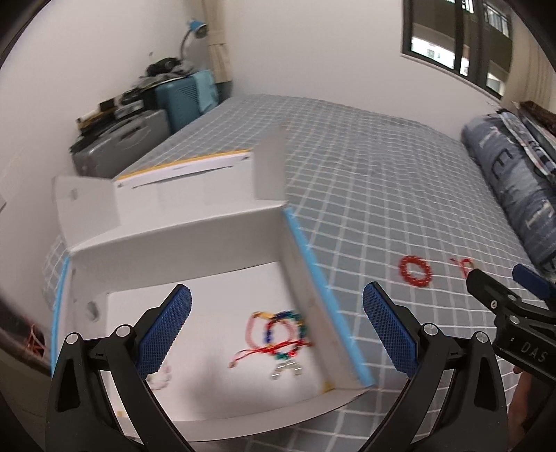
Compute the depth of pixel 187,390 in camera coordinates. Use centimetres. 20.3 centimetres.
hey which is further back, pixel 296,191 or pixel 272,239 Pixel 296,191.
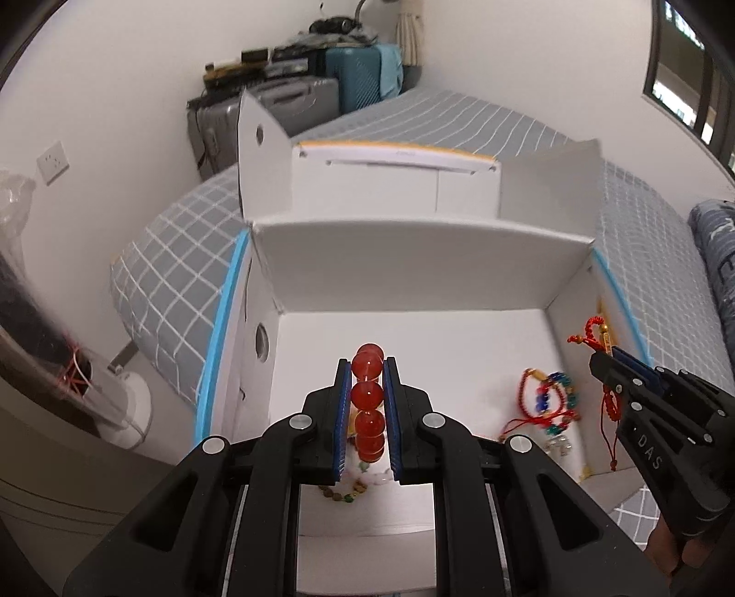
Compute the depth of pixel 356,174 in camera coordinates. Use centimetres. 39.7 centimetres.
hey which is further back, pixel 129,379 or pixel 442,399 Pixel 129,379.
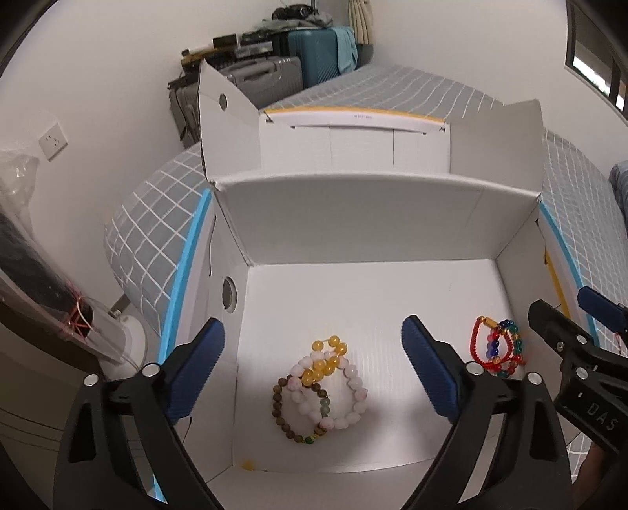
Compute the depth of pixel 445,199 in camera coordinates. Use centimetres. 18.8 centimetres.
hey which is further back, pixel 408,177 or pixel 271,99 Pixel 271,99.
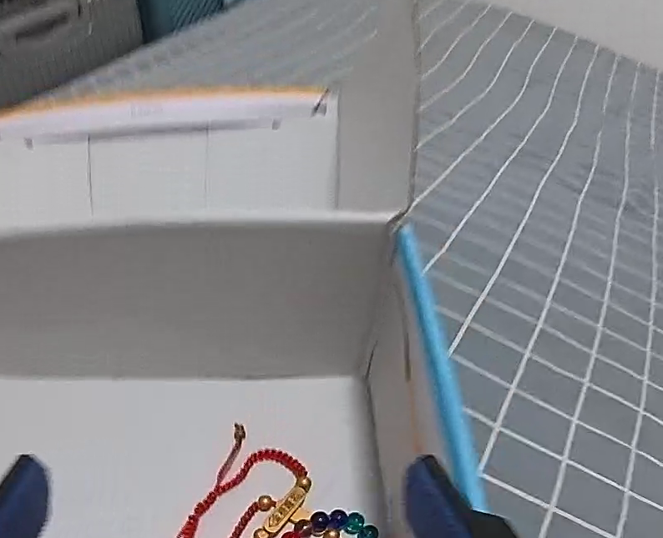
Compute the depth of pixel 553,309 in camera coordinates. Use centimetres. 39.2 centimetres.
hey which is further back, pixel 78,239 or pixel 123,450 Pixel 123,450.
